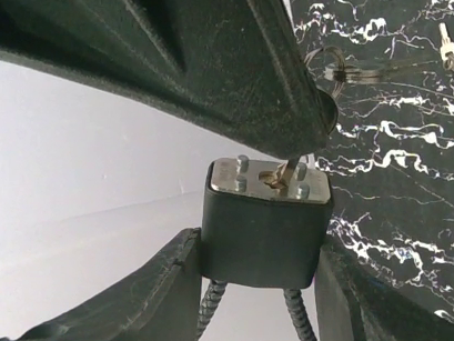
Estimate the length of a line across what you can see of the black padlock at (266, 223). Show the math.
Actual span: about 3.2 cm
Opposite edges: (204, 215), (326, 231)
Span in the image = sqrt((326 - 204)^2 + (231 - 215)^2) = 123 px
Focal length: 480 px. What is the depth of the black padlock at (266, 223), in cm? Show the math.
Depth = focal length * actual span / span in the image = 480 * 3.2 / 123 = 12.5 cm
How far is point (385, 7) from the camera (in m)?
0.59
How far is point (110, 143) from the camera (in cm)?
66.1
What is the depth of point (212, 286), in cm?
13.7
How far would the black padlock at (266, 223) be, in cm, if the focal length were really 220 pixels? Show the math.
Depth = focal length * actual span / span in the image = 220 * 3.2 / 123 = 5.7 cm
